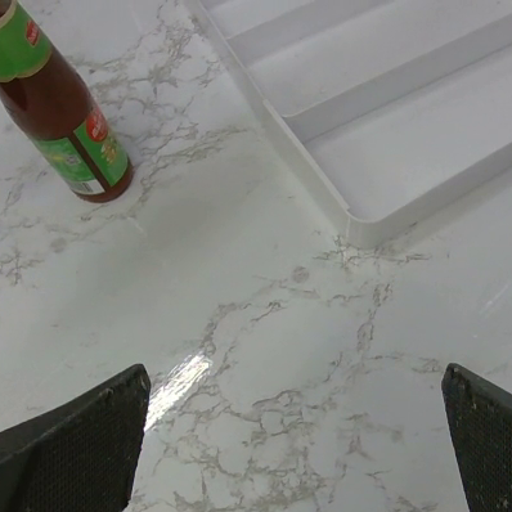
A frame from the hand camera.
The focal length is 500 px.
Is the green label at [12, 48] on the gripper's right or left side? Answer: left
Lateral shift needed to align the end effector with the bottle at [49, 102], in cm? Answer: 15 cm left
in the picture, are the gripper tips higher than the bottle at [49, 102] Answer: no
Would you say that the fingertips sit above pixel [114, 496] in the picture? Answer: yes
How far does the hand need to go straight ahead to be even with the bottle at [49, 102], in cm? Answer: 22 cm
